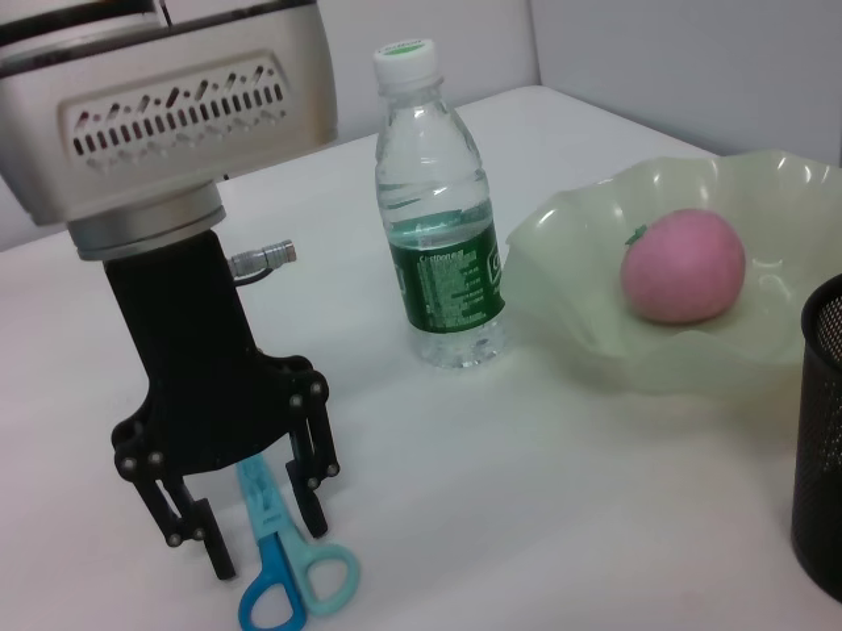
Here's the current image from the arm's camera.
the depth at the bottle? 406 millimetres
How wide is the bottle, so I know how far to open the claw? 59 millimetres
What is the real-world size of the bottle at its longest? 178 millimetres
